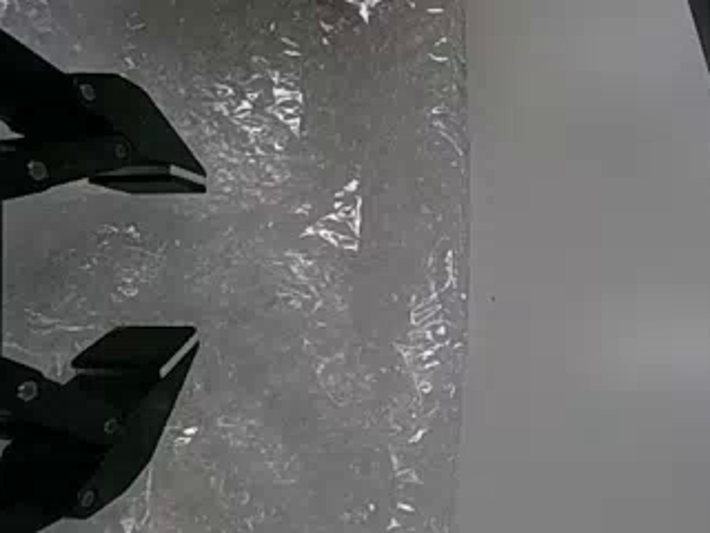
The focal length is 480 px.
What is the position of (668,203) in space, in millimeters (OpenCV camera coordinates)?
(208, -42, 298)

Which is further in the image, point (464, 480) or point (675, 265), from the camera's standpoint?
point (675, 265)

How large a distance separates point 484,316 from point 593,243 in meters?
0.094

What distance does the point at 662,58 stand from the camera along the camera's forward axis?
14.16 inches

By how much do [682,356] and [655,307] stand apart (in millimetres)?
30

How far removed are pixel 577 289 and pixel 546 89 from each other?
13.6 centimetres

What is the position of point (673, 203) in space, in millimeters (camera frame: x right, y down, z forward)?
(212, -42, 300)

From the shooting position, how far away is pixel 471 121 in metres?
0.261

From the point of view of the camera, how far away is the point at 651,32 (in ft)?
1.215

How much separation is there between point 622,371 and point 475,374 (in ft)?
0.295

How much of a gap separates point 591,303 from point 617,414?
57 mm

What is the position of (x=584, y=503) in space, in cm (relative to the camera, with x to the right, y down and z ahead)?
(10.1, 10.5, 20.3)

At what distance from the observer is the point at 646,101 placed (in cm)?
33.2

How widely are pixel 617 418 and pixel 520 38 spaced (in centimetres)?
24.0

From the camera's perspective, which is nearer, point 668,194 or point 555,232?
point 555,232

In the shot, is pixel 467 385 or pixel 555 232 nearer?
pixel 467 385

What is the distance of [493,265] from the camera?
232 millimetres

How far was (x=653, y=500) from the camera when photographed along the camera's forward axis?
8.46 inches

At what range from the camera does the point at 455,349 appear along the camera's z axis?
0.636 feet

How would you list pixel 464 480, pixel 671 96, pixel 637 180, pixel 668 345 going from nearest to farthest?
pixel 464 480 < pixel 668 345 < pixel 637 180 < pixel 671 96

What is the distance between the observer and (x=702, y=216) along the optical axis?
0.999 feet

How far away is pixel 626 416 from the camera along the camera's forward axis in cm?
22.7

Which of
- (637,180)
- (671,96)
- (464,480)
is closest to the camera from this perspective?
(464,480)
